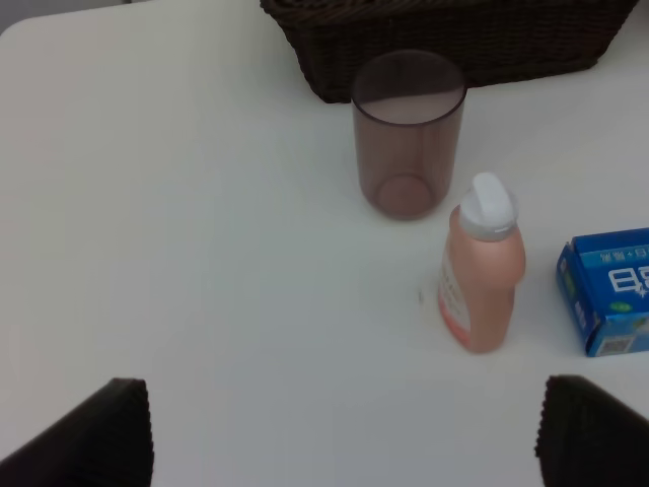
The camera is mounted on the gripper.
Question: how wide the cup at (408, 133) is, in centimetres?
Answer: 6.7 cm

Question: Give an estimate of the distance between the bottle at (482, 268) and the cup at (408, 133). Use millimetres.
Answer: 96 mm

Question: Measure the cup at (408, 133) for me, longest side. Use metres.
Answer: 0.115 m

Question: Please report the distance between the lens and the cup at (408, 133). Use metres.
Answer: 0.364 m

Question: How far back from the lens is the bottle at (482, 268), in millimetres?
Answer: 316 mm

